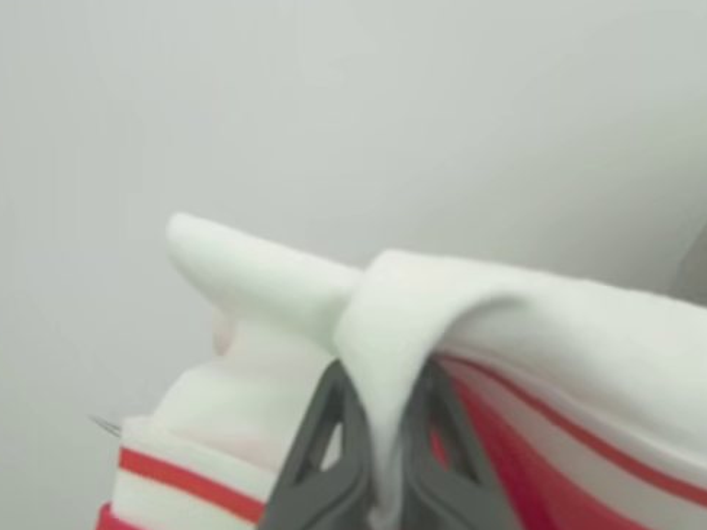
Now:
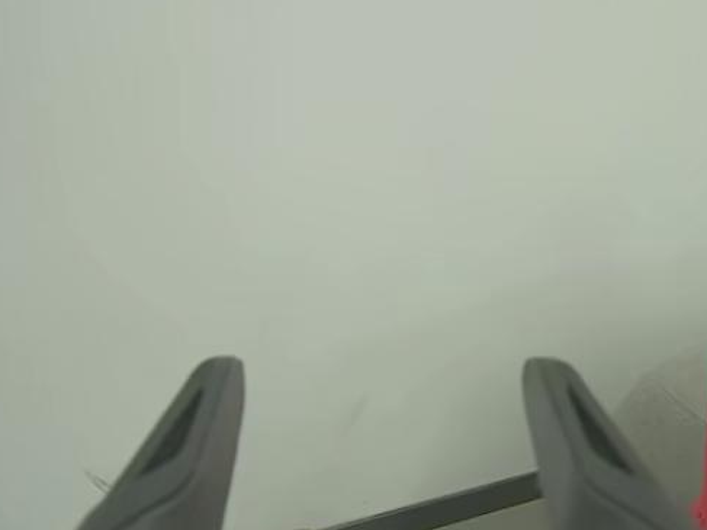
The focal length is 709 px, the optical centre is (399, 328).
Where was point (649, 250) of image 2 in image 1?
[694, 69]
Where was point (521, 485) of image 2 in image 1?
hidden
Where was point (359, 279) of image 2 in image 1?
[358, 150]
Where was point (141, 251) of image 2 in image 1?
[92, 152]
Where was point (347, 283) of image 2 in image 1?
[345, 157]
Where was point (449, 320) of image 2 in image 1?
[470, 185]
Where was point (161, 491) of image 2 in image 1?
on the gripper
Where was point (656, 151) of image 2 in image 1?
out of view
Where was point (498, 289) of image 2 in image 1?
[523, 140]
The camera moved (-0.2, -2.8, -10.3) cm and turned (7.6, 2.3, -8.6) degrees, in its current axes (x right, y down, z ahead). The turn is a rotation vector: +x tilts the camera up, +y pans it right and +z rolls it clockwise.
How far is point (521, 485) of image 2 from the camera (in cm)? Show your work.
Same point in image 1: hidden, so can't triangulate
Depth by eye ≈ 96.0 cm
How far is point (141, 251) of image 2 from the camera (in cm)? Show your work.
Same point in image 1: (92, 152)
Lens distortion: small
With the camera's turn undone = (92, 152) rotated by (-7.6, -2.3, 8.6) degrees = (90, 202)
Disparity in x = 90 - 141 = -51 px
Pixels from centre = 90 - 399 = -309 px
Depth = (focal length × move right - pixels from centre × move ahead) / disparity = (709 × (-0.2) - (-309) × (-10.3)) / (-51) = (-141.8 - 3182.7) / (-51) = -3324.5 / (-51) = 65.2 cm
